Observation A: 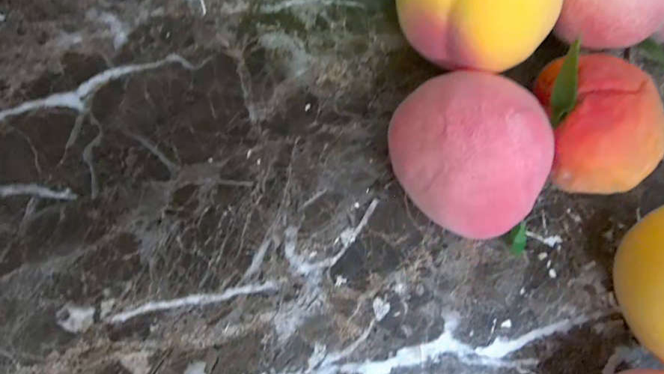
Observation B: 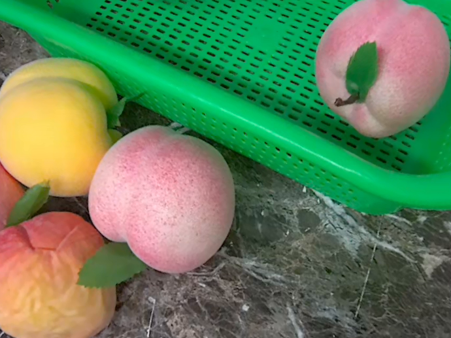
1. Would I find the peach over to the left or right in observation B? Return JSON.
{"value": "right"}
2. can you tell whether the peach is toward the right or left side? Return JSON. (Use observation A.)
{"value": "right"}
